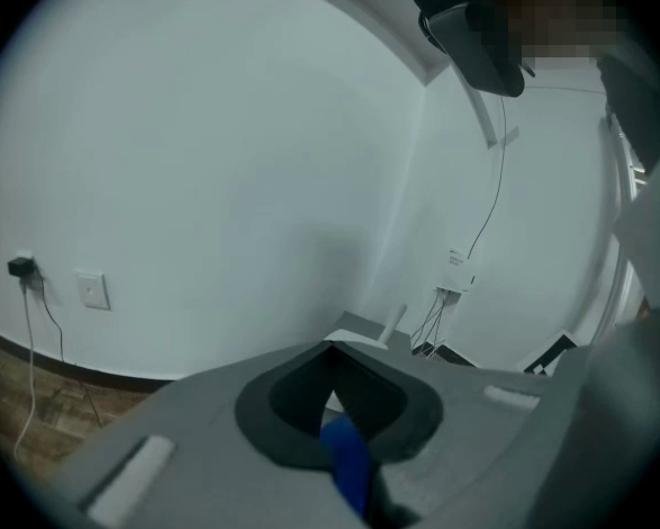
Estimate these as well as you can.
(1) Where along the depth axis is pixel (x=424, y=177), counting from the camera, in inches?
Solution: About 20.6 in
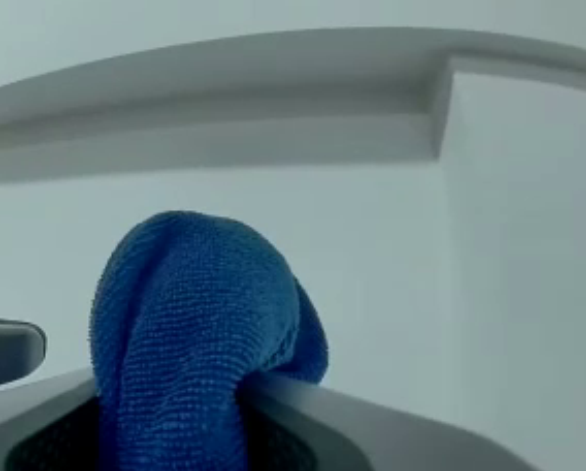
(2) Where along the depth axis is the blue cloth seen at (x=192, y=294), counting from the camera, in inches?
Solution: About 3.3 in
